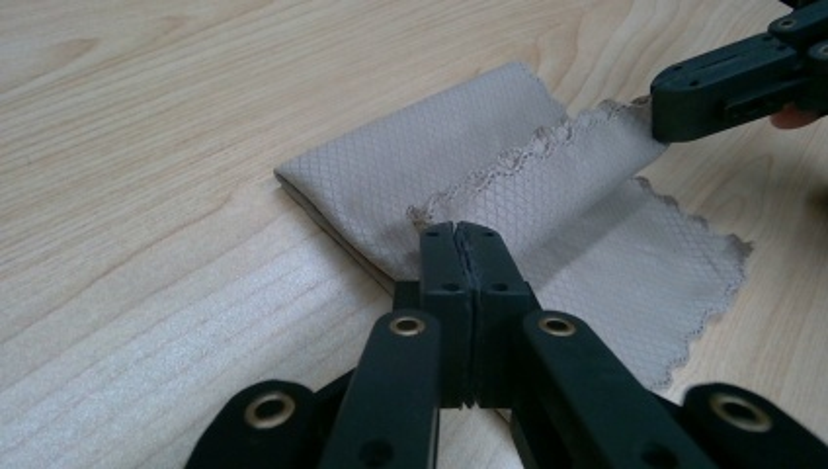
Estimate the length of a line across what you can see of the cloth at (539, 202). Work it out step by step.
Real size ≈ 15.8 cm
Edge pixels: (356, 131), (740, 281)
Size in pixels = √((740 - 356)² + (281 - 131)²) = 412 px
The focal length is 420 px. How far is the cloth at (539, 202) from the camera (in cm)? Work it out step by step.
Distance from the camera = focal length × real size / size in pixels = 420 × 15.8 / 412 = 16.1 cm
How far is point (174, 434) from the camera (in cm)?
10.2
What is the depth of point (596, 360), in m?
0.061
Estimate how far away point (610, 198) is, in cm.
17.5
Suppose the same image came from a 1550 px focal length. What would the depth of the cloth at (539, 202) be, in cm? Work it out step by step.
Distance from the camera = focal length × real size / size in pixels = 1550 × 15.8 / 412 = 59.4 cm
